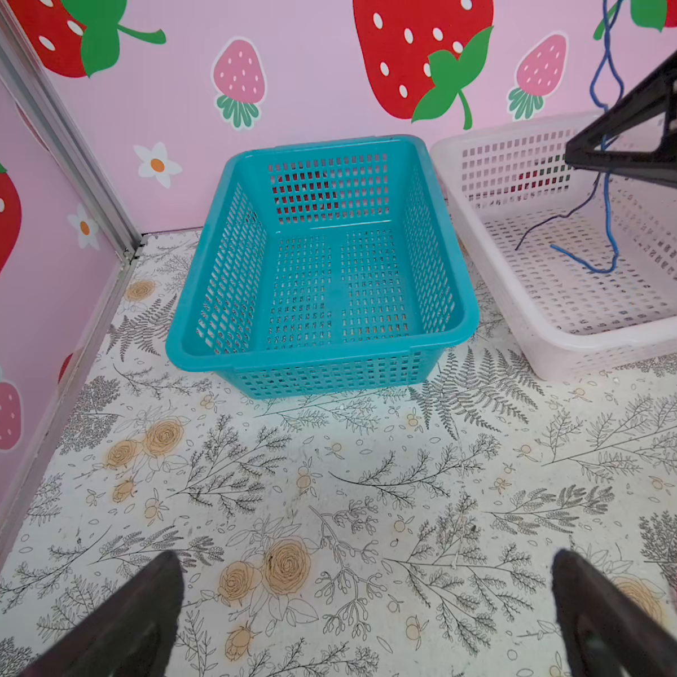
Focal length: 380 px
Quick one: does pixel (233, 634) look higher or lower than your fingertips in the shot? lower
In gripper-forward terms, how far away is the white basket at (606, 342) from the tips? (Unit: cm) 19.5 cm
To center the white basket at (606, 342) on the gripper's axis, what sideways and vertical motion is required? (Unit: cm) 18.1 cm right, 3.2 cm down
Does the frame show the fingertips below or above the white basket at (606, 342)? below
